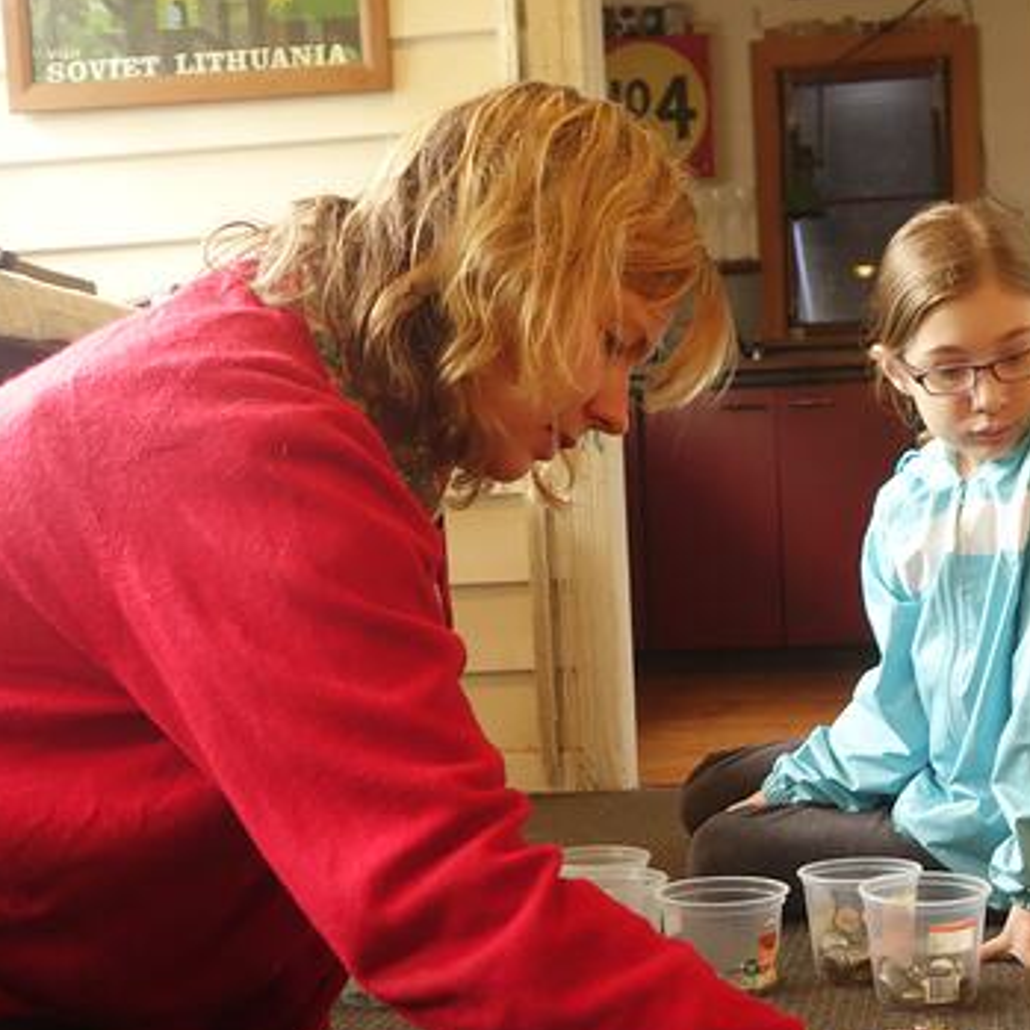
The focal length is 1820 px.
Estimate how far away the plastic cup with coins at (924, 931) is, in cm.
172.6
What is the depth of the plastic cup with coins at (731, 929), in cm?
181.9
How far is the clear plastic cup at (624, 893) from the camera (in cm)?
185.4
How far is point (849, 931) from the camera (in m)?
1.854
